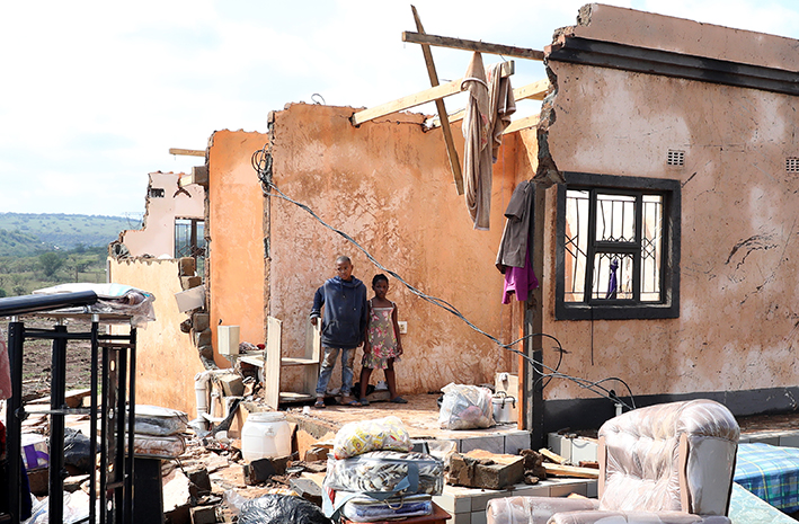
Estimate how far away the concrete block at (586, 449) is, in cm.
734.0
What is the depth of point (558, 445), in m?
7.572
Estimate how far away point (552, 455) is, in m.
7.340
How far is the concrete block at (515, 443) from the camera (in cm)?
759.4
